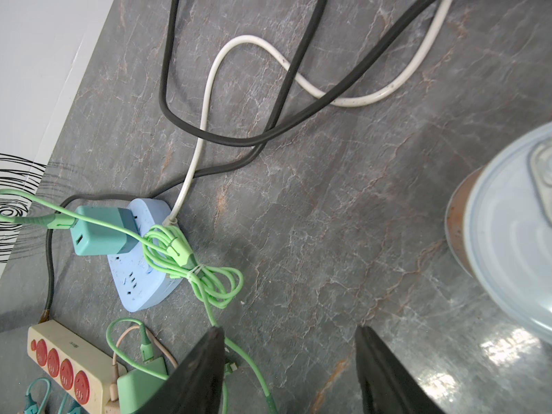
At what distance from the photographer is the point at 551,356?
0.113 m

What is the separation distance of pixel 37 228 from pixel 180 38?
19.07 inches

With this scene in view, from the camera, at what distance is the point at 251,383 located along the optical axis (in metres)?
0.212

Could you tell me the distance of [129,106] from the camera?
332mm

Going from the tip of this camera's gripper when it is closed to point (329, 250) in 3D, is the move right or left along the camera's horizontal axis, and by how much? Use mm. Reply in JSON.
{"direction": "right", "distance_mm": 36}

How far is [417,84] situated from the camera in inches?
5.83

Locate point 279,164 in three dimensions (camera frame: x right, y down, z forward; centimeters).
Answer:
(0.4, -3.5, 20.3)

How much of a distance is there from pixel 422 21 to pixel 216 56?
183 mm

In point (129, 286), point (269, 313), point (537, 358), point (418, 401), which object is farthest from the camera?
point (129, 286)

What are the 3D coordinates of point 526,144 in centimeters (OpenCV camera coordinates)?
(8.9, -2.1, 7.7)

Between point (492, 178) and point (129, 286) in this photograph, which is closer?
point (492, 178)

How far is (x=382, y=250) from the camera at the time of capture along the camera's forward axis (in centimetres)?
15.7

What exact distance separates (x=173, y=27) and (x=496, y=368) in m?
0.406

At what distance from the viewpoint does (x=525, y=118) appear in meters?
0.120

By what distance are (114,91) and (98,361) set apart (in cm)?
35.3

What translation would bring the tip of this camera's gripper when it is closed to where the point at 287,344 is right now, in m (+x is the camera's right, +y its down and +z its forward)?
(0.004, 0.056, 0.099)

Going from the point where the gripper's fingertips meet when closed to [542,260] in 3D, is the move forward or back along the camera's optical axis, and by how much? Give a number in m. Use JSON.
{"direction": "back", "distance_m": 0.021}

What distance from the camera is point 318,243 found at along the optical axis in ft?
0.597

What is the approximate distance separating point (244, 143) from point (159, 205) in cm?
13.4

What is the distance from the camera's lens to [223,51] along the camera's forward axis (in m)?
0.234

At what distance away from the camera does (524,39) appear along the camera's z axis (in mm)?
121

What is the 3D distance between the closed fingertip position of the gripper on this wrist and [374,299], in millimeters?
90

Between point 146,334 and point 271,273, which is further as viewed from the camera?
point 146,334

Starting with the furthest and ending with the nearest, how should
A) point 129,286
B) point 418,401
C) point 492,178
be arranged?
point 129,286, point 492,178, point 418,401

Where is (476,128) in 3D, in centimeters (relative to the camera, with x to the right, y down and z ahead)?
(12.0, -4.3, 13.1)

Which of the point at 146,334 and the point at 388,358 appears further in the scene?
the point at 146,334

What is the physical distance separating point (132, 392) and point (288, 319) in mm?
182
